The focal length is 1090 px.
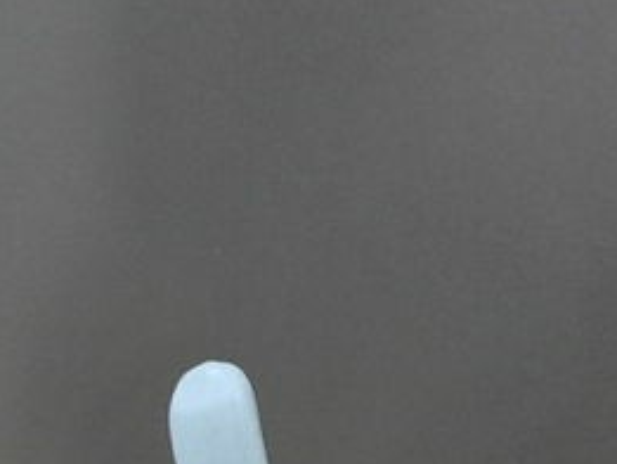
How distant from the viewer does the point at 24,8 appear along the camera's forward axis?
1.057ft

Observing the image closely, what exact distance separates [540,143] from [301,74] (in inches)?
2.59

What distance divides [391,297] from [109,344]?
0.250ft

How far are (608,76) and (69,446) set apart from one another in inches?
6.51

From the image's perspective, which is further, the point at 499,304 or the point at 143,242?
the point at 143,242

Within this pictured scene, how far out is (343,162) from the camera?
0.283m

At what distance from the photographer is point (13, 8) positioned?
32.3 cm

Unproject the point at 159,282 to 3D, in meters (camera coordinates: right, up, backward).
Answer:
(-0.039, -0.014, -0.288)

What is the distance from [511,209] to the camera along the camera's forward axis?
0.878 ft

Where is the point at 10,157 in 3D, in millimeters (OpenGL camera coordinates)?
(-85, 21, -311)

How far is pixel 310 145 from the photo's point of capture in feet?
0.939

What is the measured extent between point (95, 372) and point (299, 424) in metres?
0.058

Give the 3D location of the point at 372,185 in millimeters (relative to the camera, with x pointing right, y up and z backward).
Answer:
(16, 12, -279)

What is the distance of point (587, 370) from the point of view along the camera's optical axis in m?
0.253

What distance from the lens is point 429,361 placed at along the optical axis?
0.865 ft

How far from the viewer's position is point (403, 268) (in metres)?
0.271

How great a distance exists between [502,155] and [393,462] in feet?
0.262

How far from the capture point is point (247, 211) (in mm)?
286
